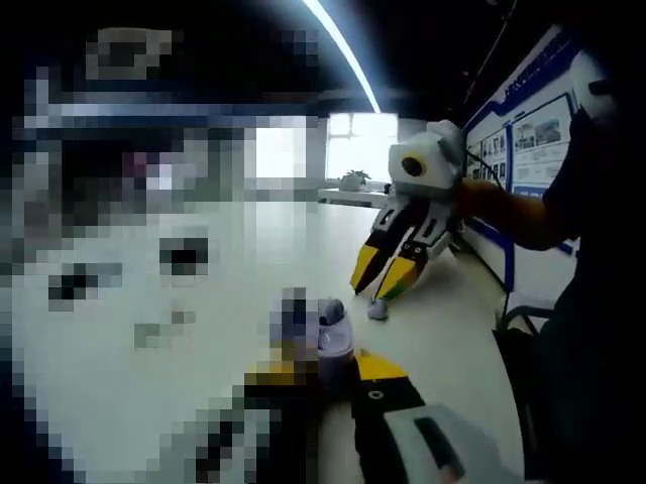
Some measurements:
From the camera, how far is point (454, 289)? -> Approximately 20.8cm.
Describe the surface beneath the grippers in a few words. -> a smooth white tabletop
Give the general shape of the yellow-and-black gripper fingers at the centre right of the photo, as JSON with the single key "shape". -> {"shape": "long and tapered"}
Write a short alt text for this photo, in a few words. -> Two grippers over a table, left side pixelated
